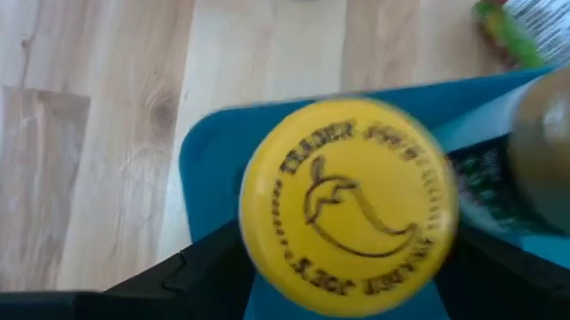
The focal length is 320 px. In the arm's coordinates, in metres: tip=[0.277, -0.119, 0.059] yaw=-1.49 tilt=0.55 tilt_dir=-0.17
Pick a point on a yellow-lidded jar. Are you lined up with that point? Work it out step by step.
Yellow-lidded jar: at (348, 202)
Where the gripper would land: (346, 226)
Error right in the image ≈ -0.010 m
Error up in the image ≈ 0.005 m
Image right, in the arm's axes = (cos(yaw), sin(yaw)) = (cos(-1.49), sin(-1.49)) = (0.081, -0.997)
Image up, in the arm's axes = (-sin(yaw), cos(yaw)) = (0.997, 0.081)
Move = error right * image right + error up * image up = -0.010 * (0.081, -0.997) + 0.005 * (0.997, 0.081) = (0.004, 0.010) m
Goal = tip + move = (0.277, -0.119) + (0.004, 0.010) = (0.281, -0.109) m
Distance to move = sqrt(0.004^2 + 0.010^2) = 0.011 m
Lined up (within 0.02 m)? 0.011 < 0.02, so yes
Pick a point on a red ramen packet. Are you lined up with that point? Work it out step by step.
Red ramen packet: at (544, 24)
Where the gripper would land: (346, 226)
Error right in the image ≈ 0.119 m
Error up in the image ≈ 0.109 m
Image right, in the arm's axes = (cos(yaw), sin(yaw)) = (cos(-1.49), sin(-1.49)) = (0.081, -0.997)
Image up, in the arm's axes = (-sin(yaw), cos(yaw)) = (0.997, 0.081)
Move = error right * image right + error up * image up = 0.119 * (0.081, -0.997) + 0.109 * (0.997, 0.081) = (0.118, -0.110) m
Goal = tip + move = (0.277, -0.119) + (0.118, -0.110) = (0.395, -0.229) m
Distance to move = sqrt(0.118^2 + (-0.110)^2) = 0.161 m
Lined up (within 0.02 m)? 0.161 >= 0.02, so no
